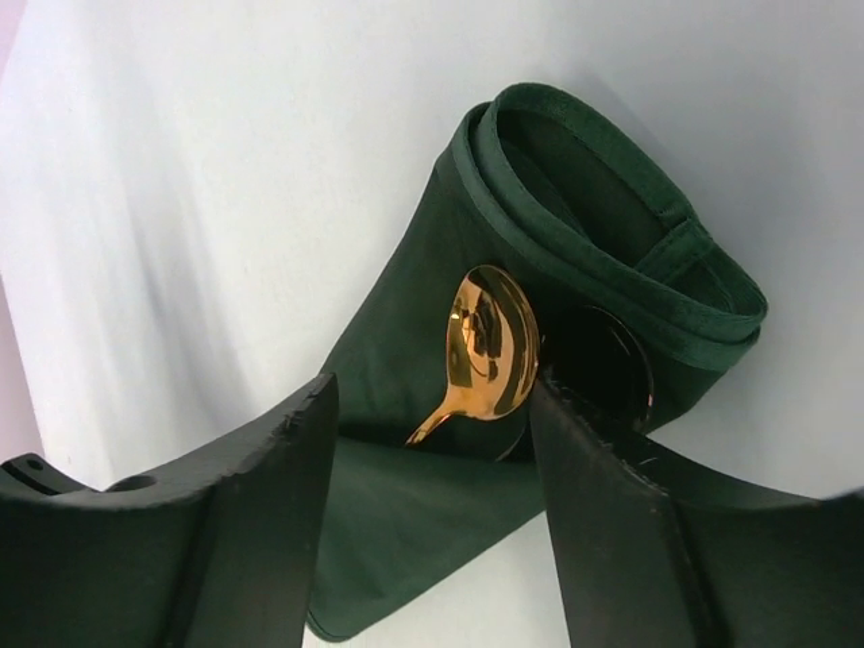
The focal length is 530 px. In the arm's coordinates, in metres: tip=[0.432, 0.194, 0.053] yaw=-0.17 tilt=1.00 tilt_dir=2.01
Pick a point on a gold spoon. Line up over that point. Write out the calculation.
Gold spoon: pixel (493, 340)
Spot straight below the gripper: (460, 380)
Gap right in the image ≈ 0.014 m
Gap up in the image ≈ 0.014 m
Image right, in the arm's axes = (cos(yaw), sin(yaw)) = (cos(-0.17), sin(-0.17)) = (0.986, -0.169)
Image up, in the arm's axes = (-sin(yaw), cos(yaw)) = (0.169, 0.986)
Move = gap right × image right + gap up × image up = 0.014 × (0.986, -0.169) + 0.014 × (0.169, 0.986) = (0.016, 0.011) m
Target = tip + move = (0.432, 0.194) + (0.016, 0.011) = (0.448, 0.205) m
Distance to move = √(0.016² + 0.011²) = 0.019 m
Lined up to begin with (within 0.02 m)? 0.019 < 0.02, so yes
